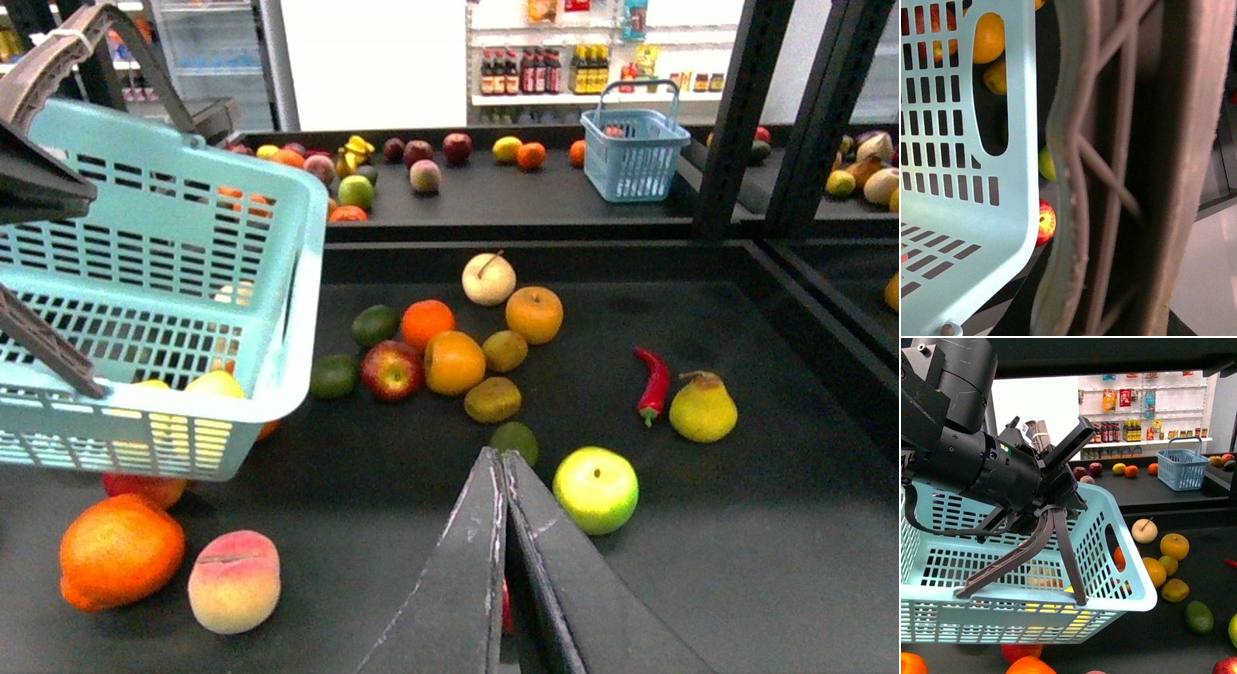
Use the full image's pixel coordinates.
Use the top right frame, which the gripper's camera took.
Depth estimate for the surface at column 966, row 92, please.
approximately 0.245 m

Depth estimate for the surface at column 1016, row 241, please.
approximately 0.230 m

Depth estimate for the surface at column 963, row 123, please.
approximately 0.250 m

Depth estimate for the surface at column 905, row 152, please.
approximately 0.270 m

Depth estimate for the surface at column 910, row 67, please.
approximately 0.256 m

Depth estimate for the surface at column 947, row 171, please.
approximately 0.258 m

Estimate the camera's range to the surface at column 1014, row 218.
approximately 0.238 m

